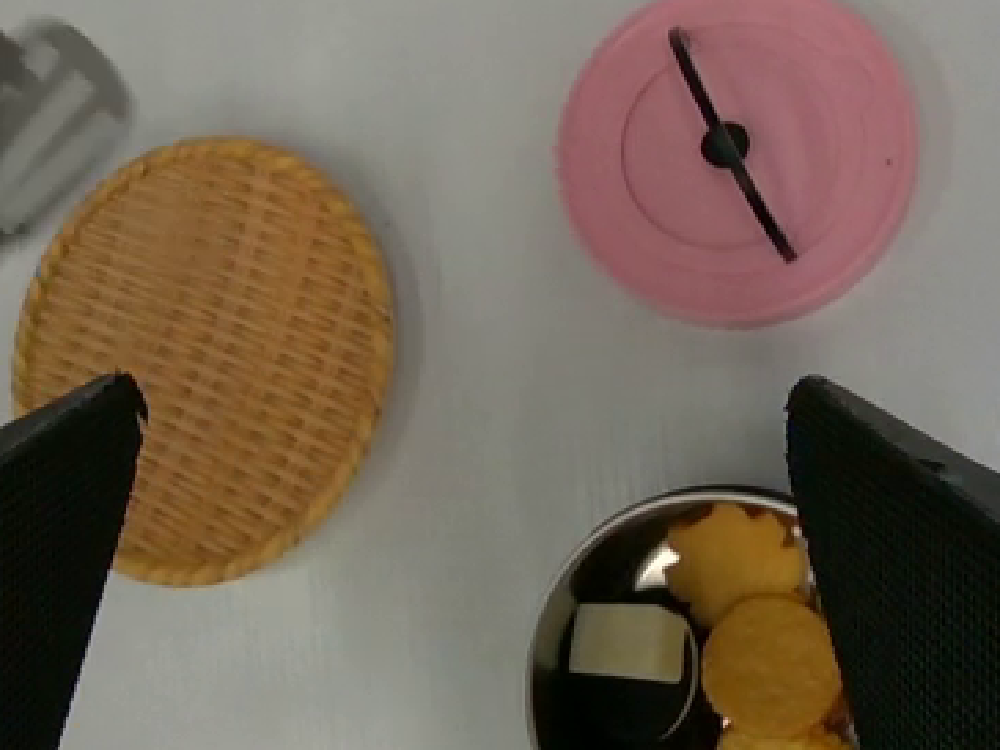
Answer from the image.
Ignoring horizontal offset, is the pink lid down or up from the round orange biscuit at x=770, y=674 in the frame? Up.
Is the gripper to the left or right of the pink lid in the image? Left.
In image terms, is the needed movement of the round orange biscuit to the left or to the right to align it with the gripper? Left.
